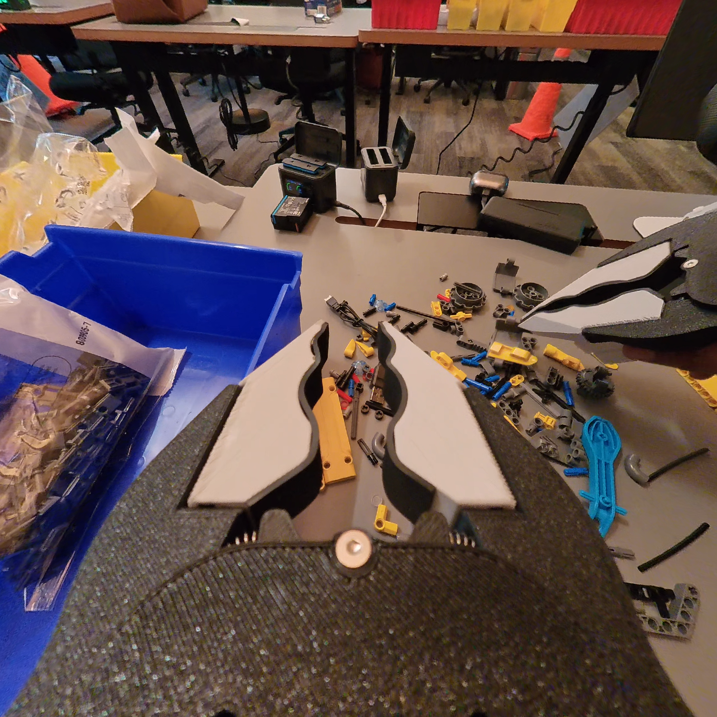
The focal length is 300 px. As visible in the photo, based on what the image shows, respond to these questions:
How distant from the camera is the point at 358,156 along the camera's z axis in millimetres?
2292

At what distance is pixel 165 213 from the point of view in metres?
0.410

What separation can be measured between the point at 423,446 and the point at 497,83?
4477 millimetres

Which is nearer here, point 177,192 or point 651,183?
point 177,192

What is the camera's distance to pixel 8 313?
0.200 m

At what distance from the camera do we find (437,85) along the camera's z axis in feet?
9.976

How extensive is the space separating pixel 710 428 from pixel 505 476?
32.3 centimetres

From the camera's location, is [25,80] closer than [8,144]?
No

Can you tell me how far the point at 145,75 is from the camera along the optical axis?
6.380 ft

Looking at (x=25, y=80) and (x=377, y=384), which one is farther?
(x=25, y=80)

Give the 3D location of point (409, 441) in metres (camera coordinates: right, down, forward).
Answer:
(0.013, 0.021, 0.077)

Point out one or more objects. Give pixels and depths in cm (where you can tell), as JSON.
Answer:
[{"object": "blue bin", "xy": [174, 295], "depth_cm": 27.2}, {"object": "black USB plug", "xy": [378, 388]}, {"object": "black power block", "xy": [535, 225], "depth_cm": 39.5}, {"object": "grey table", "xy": [388, 260], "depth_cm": 38.4}, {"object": "long yellow beam", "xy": [335, 430], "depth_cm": 24.3}]

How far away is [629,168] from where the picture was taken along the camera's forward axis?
7.155 feet

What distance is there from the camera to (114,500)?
0.217 meters

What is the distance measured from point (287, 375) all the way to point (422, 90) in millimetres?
4371

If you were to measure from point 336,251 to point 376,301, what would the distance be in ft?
0.354

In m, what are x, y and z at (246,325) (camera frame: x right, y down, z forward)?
(-0.107, -0.032, 0.288)

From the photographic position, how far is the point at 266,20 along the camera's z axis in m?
1.340
